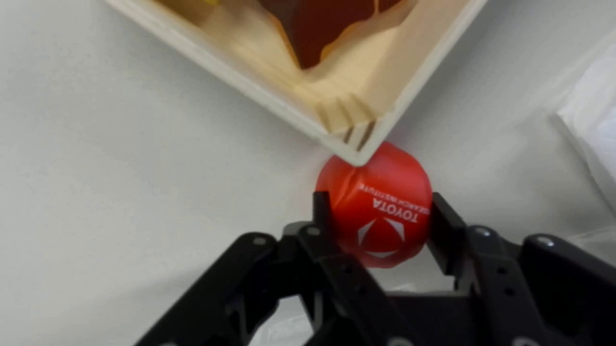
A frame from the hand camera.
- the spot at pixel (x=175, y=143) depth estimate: 0.175 m
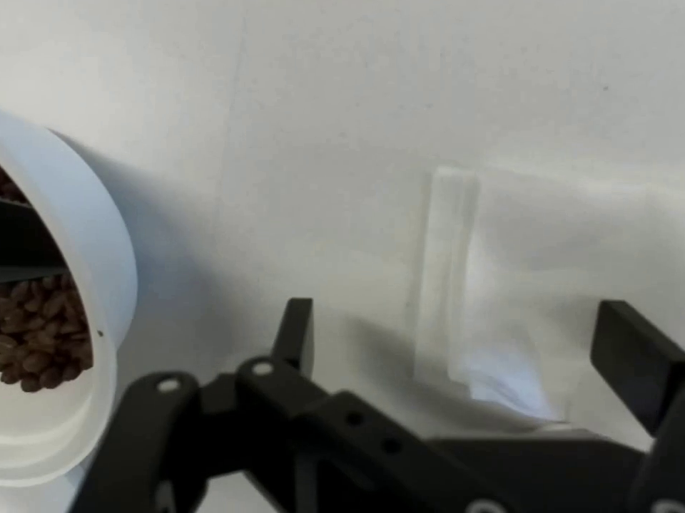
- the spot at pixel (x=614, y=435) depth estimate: 0.182 m
